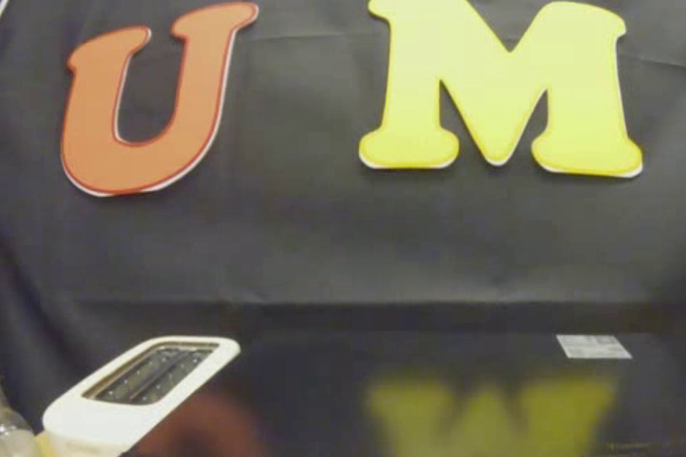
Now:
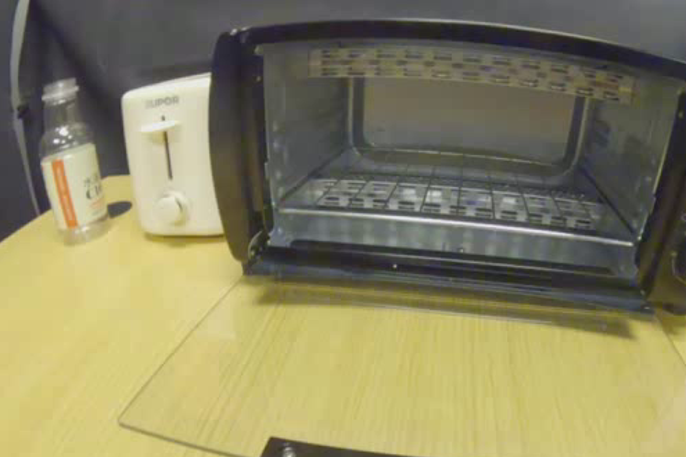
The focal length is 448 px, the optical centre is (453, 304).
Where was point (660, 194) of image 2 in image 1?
out of view
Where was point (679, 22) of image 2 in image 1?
[673, 212]
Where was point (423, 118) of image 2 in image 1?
hidden
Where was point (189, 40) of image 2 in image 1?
[123, 269]
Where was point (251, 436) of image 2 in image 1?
out of view
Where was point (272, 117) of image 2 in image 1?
out of view
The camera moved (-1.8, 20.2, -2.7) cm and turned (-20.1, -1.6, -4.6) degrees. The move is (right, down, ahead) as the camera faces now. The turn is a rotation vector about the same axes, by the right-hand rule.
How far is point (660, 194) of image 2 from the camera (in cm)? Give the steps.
In image 1: out of view, so can't triangulate
Estimated depth ≈ 25.0 cm
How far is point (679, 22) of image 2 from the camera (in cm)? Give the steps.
In image 1: (673, 212)
Lens distortion: too large to triangulate
Estimated depth ≈ 46.6 cm
